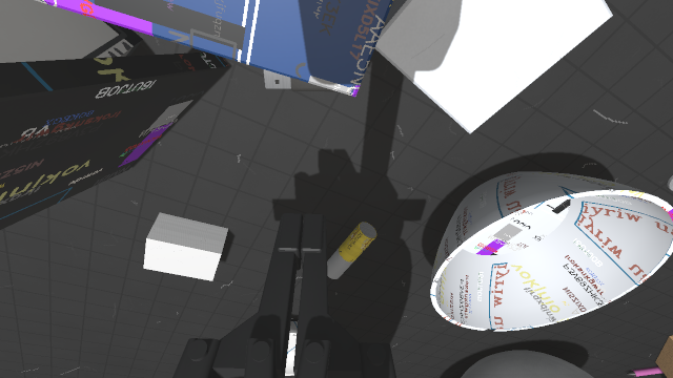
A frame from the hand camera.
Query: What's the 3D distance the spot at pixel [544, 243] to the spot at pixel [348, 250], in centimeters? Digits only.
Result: 14
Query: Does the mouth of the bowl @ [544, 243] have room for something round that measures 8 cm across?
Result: yes
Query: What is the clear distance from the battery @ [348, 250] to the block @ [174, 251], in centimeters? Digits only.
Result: 7
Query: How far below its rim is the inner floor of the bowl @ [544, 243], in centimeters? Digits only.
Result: 4
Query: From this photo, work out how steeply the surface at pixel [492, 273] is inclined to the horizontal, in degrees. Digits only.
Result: 57
